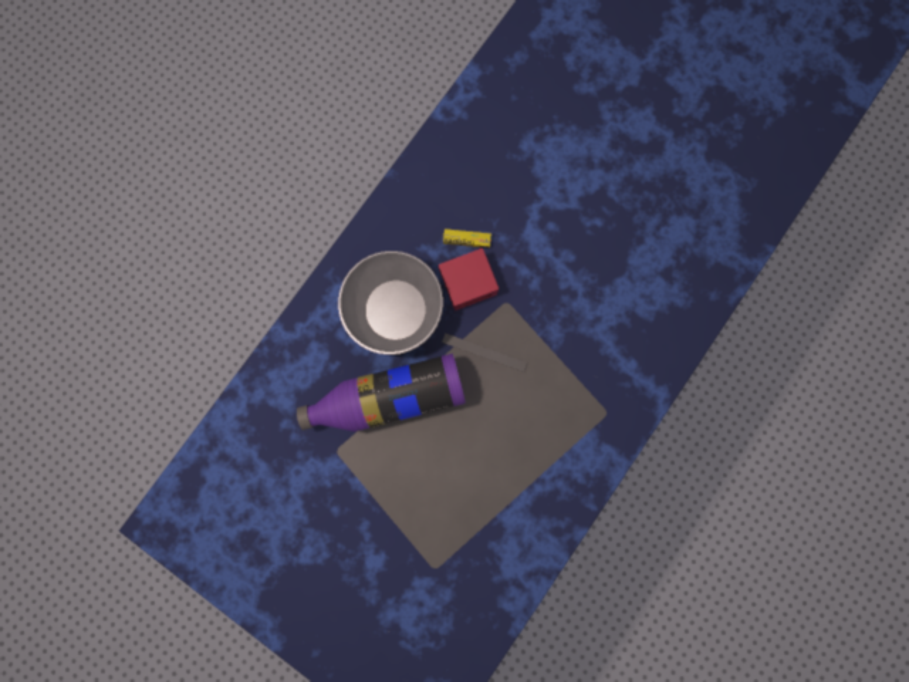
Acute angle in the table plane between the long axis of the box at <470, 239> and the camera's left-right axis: 6°
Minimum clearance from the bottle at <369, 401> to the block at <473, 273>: 62 mm
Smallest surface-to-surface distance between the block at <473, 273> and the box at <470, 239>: 11 mm
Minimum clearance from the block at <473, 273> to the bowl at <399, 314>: 12 mm
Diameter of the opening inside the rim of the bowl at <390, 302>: 127 mm
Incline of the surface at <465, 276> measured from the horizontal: 0°
